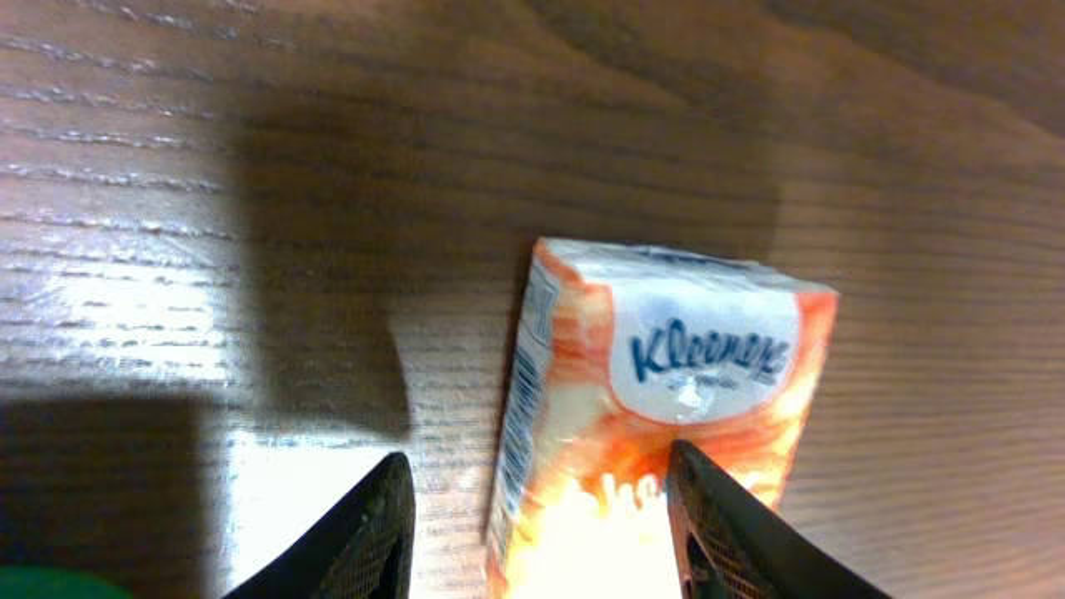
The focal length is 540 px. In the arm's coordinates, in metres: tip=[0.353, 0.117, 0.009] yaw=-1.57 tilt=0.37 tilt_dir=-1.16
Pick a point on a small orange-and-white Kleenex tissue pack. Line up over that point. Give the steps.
Small orange-and-white Kleenex tissue pack: pixel (671, 348)
Where the gripper would land: (526, 494)
Offset right in the picture ≈ 0.020 m
Offset up in the picture ≈ 0.029 m
Picture right, in the arm's axes = (cos(yaw), sin(yaw)) = (cos(-1.57), sin(-1.57)) = (0.001, -1.000)
Picture up, in the arm's axes = (-sin(yaw), cos(yaw)) = (1.000, 0.001)
Move = offset right * picture right + offset up * picture up = 0.020 * (0.001, -1.000) + 0.029 * (1.000, 0.001) = (0.029, -0.020) m
New position = tip + move = (0.353, 0.117) + (0.029, -0.020) = (0.382, 0.097) m
Distance to move = sqrt(0.029^2 + (-0.020)^2) = 0.035 m
Lined up to begin with (within 0.02 m)? 0.035 >= 0.02, so no
